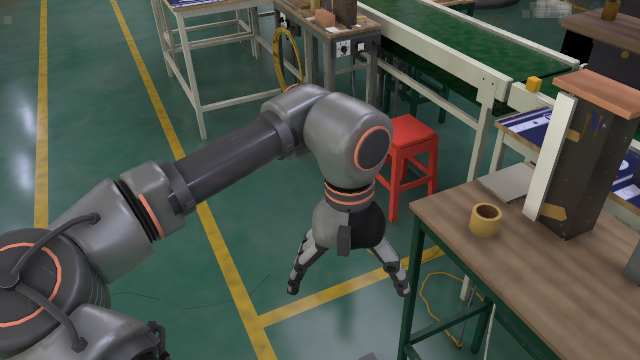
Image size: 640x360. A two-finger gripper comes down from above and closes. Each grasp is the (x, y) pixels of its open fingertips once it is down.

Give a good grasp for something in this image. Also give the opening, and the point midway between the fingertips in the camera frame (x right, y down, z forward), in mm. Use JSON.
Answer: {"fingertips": [[466, 217], [503, 226]], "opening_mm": 83, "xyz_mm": [381, 98, 1078]}

